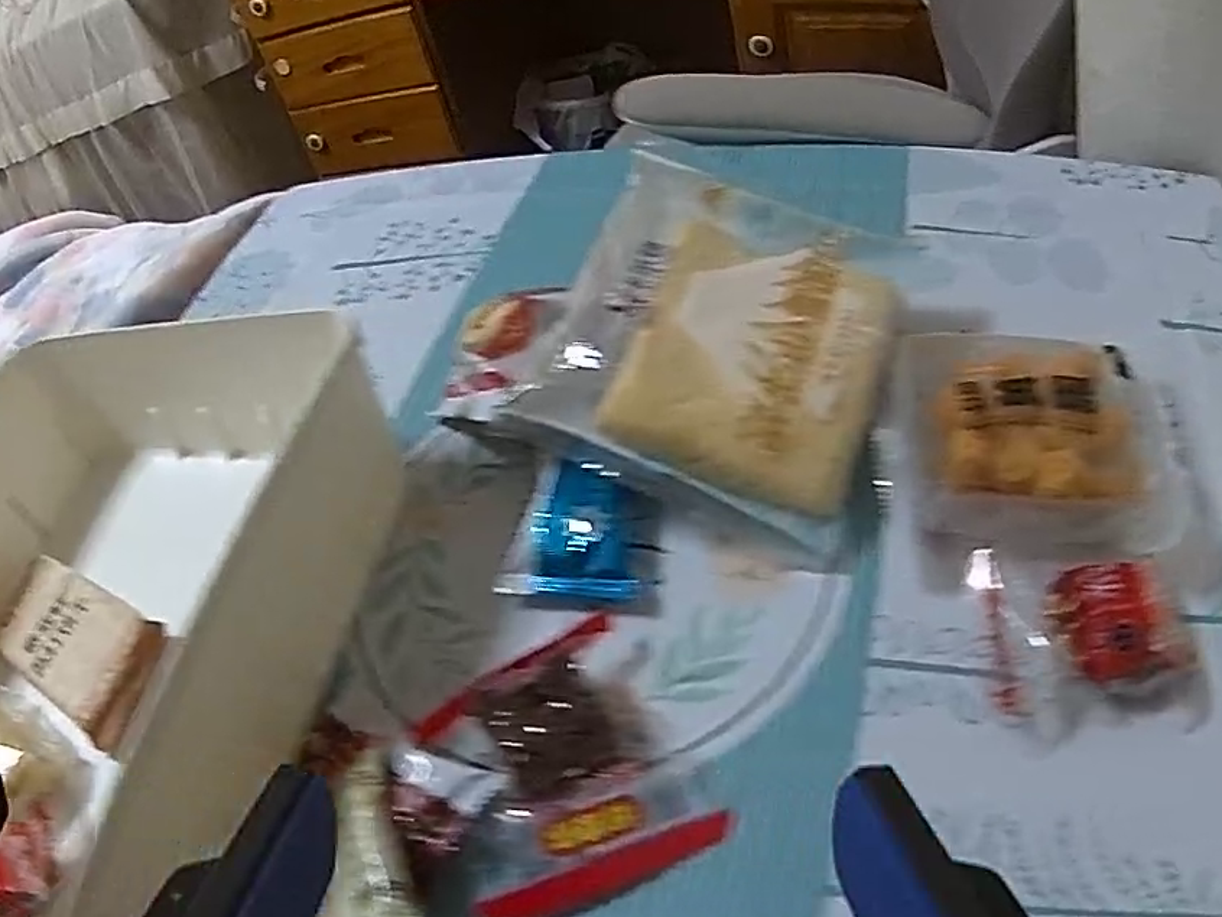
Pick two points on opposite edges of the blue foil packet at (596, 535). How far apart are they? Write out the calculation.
Actual size: about 5.3 cm
Edge pixels: (523, 521), (656, 548)
Apparent size = sqrt((656 - 523)^2 + (548 - 521)^2) = 136 px
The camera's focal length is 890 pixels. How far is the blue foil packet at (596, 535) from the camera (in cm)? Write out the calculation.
Distance from the camera = focal length * actual size / apparent size = 890 * 5.3 / 136 = 34.7 cm
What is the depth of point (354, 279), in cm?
50.5
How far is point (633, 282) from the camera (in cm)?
32.6
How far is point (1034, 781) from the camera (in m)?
0.254
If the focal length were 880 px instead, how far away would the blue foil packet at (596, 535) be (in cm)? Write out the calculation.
Distance from the camera = focal length * actual size / apparent size = 880 * 5.3 / 136 = 34.3 cm
